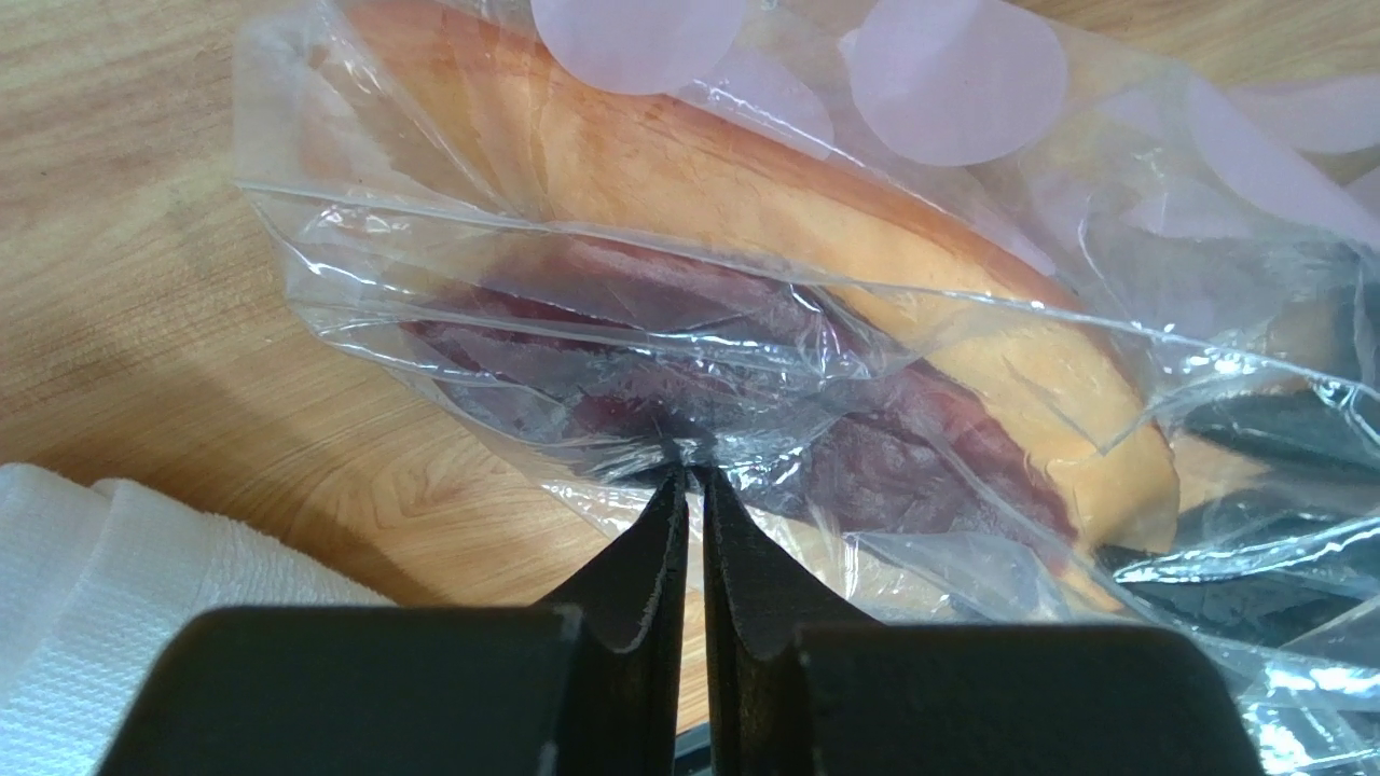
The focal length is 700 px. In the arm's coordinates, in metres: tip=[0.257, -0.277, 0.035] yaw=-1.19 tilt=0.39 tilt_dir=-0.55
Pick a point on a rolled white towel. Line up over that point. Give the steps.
Rolled white towel: at (97, 567)
Going straight down, the gripper lands at: (668, 421)
Gap right in the image ≈ -0.098 m
Gap up in the image ≈ 0.021 m (as if seen from straight overhead; perspective puts the point's pixel below the landing spot)
Image right, in the arm's axes = (cos(yaw), sin(yaw)) = (cos(-1.19), sin(-1.19)) = (0.372, -0.928)
Image up, in the arm's axes = (-sin(yaw), cos(yaw)) = (0.928, 0.372)
Move = gap right × image right + gap up × image up = -0.098 × (0.372, -0.928) + 0.021 × (0.928, 0.372) = (-0.017, 0.099) m
Goal = tip + move = (0.257, -0.277) + (-0.017, 0.099) = (0.240, -0.178) m
Distance to move = √((-0.017)² + 0.099²) = 0.100 m
Lined up before moving (within 0.02 m)? 0.100 ≥ 0.02, so no
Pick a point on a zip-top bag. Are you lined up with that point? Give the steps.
Zip-top bag: at (1004, 323)
Going straight down, the gripper lands at: (668, 421)
Gap right in the image ≈ 0.103 m
Gap up in the image ≈ 0.003 m
Image right, in the arm's axes = (cos(yaw), sin(yaw)) = (cos(-1.19), sin(-1.19)) = (0.372, -0.928)
Image up, in the arm's axes = (-sin(yaw), cos(yaw)) = (0.928, 0.372)
Move = gap right × image right + gap up × image up = 0.103 × (0.372, -0.928) + 0.003 × (0.928, 0.372) = (0.041, -0.094) m
Goal = tip + move = (0.257, -0.277) + (0.041, -0.094) = (0.298, -0.371) m
Distance to move = √(0.041² + (-0.094)²) = 0.103 m
Lined up (within 0.02 m)? 0.103 ≥ 0.02, so no
